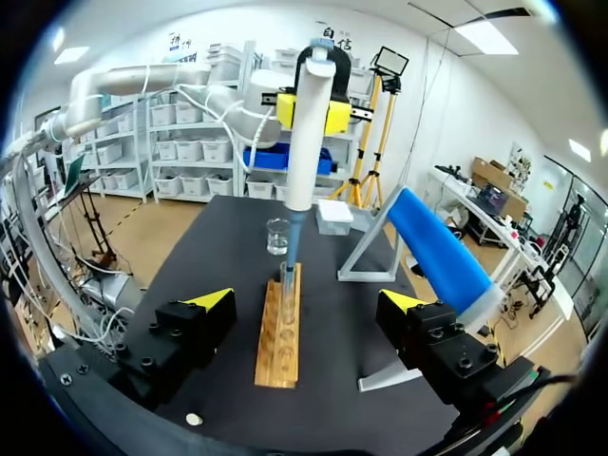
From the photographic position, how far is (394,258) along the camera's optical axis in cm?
47.2

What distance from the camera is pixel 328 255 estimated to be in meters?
0.574

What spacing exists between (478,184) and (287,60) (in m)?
3.072

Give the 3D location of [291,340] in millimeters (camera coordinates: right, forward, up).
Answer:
(-25, 262, -178)

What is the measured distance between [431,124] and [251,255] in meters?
2.735

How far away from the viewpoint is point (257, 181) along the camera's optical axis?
6.869ft

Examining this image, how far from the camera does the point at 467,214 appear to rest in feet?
7.590

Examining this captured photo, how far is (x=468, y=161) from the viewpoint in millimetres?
2286

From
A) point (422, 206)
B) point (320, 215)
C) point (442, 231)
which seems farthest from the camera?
point (320, 215)

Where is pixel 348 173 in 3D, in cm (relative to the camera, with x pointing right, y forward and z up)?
(41.2, 199.7, 49.7)

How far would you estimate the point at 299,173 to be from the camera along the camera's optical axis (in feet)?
0.524

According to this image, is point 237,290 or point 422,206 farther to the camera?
point 237,290

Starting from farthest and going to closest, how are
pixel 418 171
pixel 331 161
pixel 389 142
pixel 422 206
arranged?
pixel 418 171
pixel 389 142
pixel 331 161
pixel 422 206

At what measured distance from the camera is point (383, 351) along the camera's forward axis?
0.327 meters

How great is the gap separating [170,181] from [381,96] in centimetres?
258.9

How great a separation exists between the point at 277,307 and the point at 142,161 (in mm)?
2684

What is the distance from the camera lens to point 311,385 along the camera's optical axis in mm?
262

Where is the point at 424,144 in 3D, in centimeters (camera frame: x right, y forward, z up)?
(155.4, 221.9, 102.8)

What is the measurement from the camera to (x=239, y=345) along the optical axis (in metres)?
0.310

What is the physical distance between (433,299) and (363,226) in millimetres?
1310

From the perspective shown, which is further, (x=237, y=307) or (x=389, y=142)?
(x=389, y=142)

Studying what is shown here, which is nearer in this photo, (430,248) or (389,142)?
(430,248)

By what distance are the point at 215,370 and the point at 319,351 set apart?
7.86 inches
